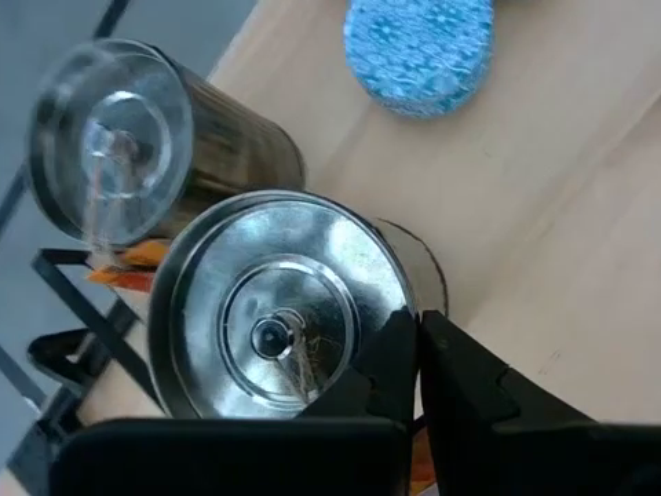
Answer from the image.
Q1. What's the range from the camera to the spot at (39, 76)? A rough figure will do.
A1. 1686 millimeters

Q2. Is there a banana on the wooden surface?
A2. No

Q3. how far is it the silver tin at (278, 324) to the spot at (39, 76)
A rough figure will do.
A3. 1973 millimeters

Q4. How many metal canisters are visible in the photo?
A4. Two

Q5. Looking at this photo, is the silver tin at (278, 324) or the spot at (460, 288) farther from where the picture was taken?
A5. The spot at (460, 288)

Q6. Where along the depth axis is the spot at (97, 239), counting from the camera? A rough figure will do.
A6. 170 millimeters

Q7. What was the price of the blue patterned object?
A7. The photo cannot tell that.

